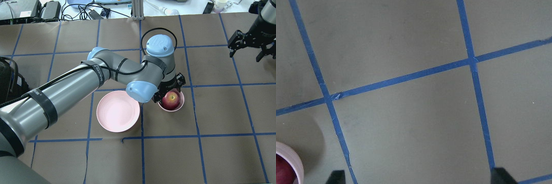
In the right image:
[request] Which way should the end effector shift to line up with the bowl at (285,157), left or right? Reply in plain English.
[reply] Easy: left.
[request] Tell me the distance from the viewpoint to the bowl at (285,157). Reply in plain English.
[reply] Maybe 35.1 cm.
